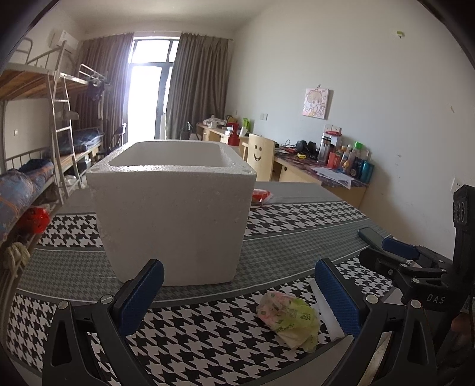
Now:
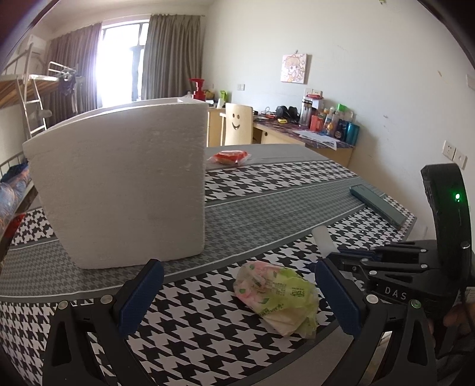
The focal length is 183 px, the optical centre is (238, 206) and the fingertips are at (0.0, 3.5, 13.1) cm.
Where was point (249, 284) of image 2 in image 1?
[269, 308]
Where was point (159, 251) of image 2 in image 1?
[197, 277]
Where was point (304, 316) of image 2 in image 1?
[308, 334]
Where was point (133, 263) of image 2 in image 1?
[172, 283]
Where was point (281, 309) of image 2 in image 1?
[292, 328]
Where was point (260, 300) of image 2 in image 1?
[276, 321]
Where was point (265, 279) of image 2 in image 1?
[282, 305]
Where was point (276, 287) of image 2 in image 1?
[290, 311]
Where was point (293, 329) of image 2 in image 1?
[299, 344]
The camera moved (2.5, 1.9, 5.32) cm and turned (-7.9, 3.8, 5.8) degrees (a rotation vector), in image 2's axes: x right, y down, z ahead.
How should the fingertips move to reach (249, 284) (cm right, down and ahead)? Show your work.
In image 1: (269, 308)
Lens distortion: too large to triangulate
Estimated depth: about 16.0 cm
Right of the camera: about 1.0 cm
Down from the camera: about 7.3 cm
From the fingertips = (right, down, depth) - fingertips = (1.0, 7.3, 16.0) - (0.0, 3.5, 13.1) = (1.0, 3.8, 2.9) cm
Between the fingers? no
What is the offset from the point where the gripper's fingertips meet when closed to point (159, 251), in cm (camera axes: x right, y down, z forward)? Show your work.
In image 1: (197, 277)
Lens distortion: too large to triangulate
Estimated depth: about 17.8 cm
Right of the camera: about -8.4 cm
Down from the camera: about 4.8 cm
From the fingertips = (right, down, depth) - fingertips = (-8.4, 4.8, 17.8) - (0.0, 3.5, 13.1) = (-8.4, 1.3, 4.7) cm
Between the fingers? no
